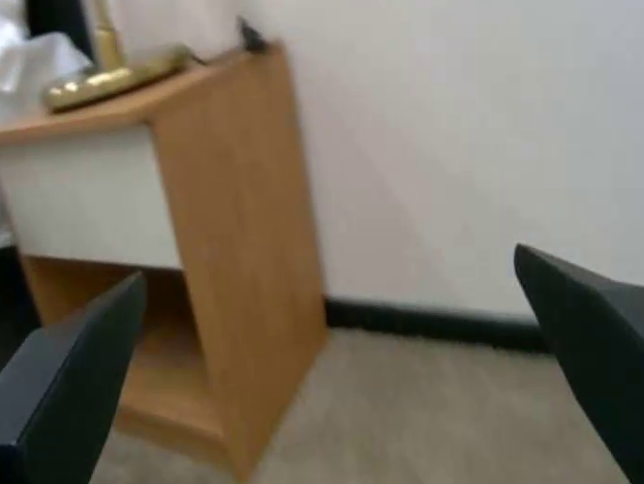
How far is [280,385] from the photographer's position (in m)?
0.76

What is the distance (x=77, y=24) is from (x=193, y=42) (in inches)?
11.48

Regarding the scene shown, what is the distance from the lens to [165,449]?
76.3cm

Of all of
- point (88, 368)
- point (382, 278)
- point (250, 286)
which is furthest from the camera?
point (382, 278)

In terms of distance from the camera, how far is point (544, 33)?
0.61 m

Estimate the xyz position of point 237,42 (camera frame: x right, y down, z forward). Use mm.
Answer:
(-151, -267, 811)

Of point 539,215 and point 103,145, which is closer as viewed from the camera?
point 103,145

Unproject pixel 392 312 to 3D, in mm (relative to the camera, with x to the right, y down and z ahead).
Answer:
(128, 96, 859)

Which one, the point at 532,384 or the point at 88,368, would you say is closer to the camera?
the point at 88,368

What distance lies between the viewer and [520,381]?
0.73 m

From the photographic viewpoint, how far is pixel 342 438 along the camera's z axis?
0.72 metres

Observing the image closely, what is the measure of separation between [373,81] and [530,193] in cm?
26.5

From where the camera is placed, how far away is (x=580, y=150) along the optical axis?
0.64 m

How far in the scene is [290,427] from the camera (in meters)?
0.75

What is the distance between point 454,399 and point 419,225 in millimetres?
214

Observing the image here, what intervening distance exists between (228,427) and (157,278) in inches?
17.59

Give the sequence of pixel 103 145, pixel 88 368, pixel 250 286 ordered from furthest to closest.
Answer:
pixel 250 286
pixel 103 145
pixel 88 368

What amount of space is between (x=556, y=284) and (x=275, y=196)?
64.3cm

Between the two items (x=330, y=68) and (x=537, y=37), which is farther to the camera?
(x=330, y=68)

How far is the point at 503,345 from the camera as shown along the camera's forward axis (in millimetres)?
785

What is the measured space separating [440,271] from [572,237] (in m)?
0.20

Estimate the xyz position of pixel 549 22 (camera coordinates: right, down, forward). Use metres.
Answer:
(0.292, -0.212, 0.603)

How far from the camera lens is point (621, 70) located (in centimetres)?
59.0
